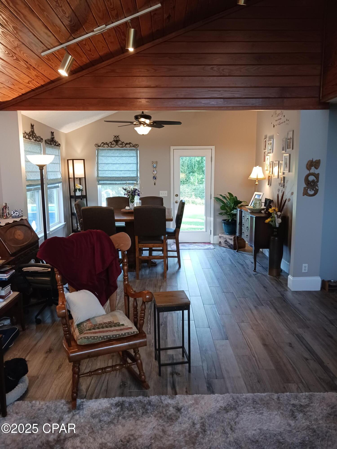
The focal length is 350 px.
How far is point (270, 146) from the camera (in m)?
6.391
